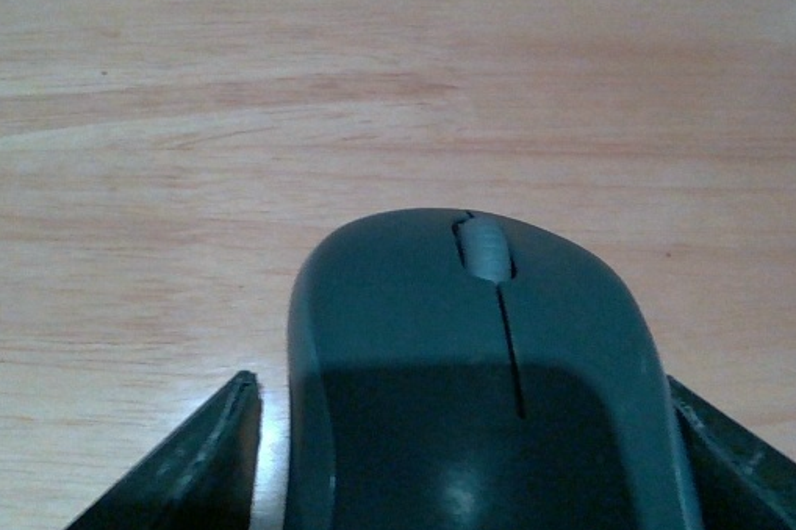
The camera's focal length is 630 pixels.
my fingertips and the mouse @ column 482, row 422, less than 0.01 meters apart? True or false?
false
